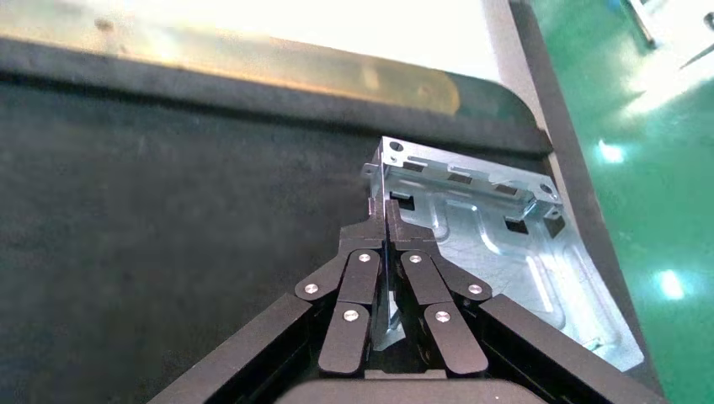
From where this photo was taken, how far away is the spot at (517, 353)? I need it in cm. 8.4 centimetres
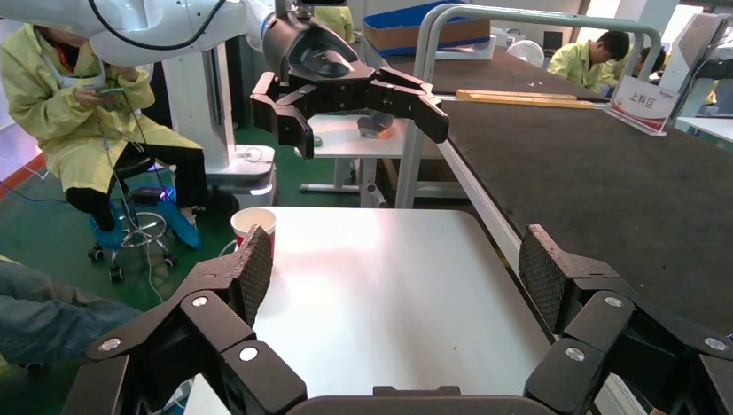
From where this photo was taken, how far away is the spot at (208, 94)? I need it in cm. 212.8 centimetres
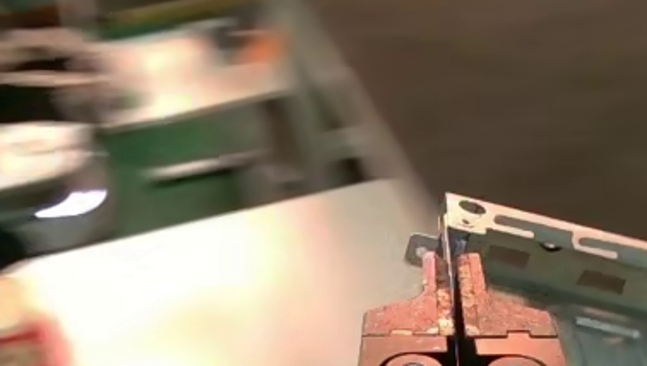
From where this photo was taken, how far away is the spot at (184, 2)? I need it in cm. 189.6 centimetres
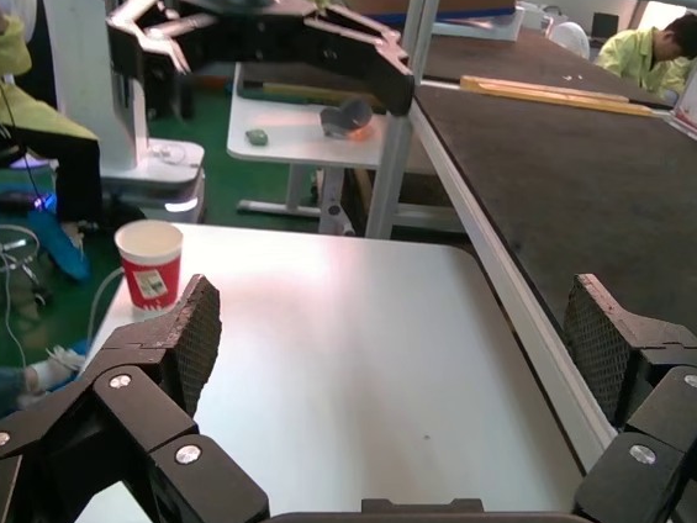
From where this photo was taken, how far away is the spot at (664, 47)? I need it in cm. 279.2 centimetres
